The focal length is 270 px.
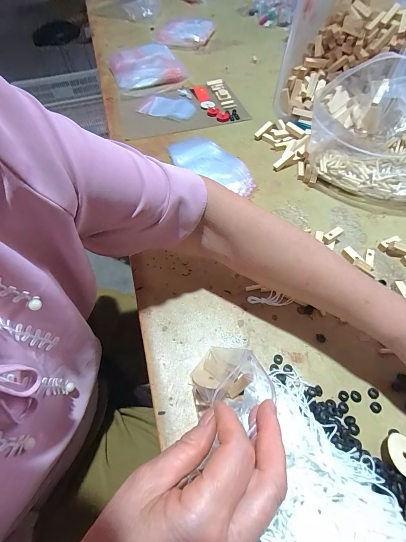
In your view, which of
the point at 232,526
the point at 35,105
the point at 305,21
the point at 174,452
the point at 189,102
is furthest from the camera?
the point at 189,102

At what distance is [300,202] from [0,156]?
1.342 feet

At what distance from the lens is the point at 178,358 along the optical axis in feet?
1.023

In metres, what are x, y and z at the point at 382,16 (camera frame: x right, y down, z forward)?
(0.332, -0.471, 0.510)

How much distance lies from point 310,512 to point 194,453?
12.8 cm

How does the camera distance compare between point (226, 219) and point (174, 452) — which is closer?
point (174, 452)

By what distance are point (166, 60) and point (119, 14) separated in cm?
62.2

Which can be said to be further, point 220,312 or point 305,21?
point 305,21

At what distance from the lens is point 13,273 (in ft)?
0.702

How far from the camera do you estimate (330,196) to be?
0.466m

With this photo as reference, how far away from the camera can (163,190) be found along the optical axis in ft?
0.834

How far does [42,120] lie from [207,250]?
18.6 cm

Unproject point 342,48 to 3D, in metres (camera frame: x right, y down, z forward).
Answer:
(0.273, -0.437, 0.540)

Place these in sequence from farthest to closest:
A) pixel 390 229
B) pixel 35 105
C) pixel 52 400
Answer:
1. pixel 390 229
2. pixel 52 400
3. pixel 35 105

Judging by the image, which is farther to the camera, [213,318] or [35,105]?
[213,318]

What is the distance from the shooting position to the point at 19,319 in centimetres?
24.2

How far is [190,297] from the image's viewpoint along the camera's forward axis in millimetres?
360

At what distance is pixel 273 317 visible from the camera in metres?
0.341

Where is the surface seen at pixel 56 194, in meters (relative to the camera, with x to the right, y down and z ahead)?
(-0.109, -0.057, 0.206)

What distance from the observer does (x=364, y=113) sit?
0.492 metres

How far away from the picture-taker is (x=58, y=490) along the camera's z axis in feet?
1.159

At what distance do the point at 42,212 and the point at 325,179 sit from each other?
1.457ft

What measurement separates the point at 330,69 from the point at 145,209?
55.0cm
